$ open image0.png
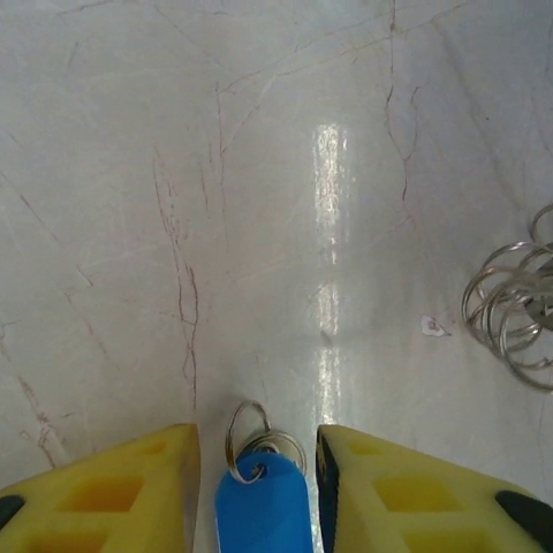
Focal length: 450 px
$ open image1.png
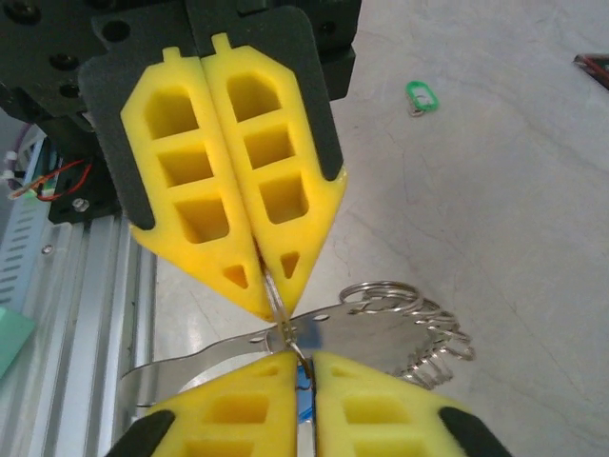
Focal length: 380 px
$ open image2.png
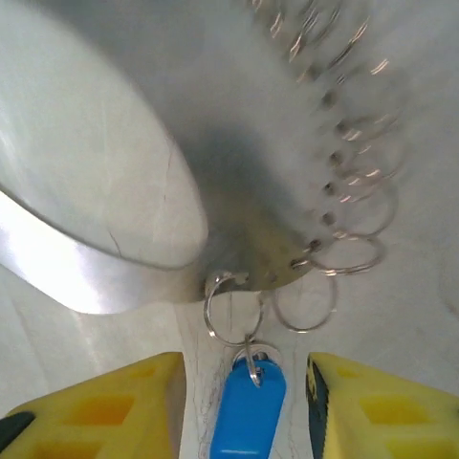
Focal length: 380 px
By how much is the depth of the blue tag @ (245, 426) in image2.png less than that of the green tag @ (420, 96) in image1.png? 24.9 centimeters
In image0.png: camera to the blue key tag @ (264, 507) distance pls 9.5 centimeters
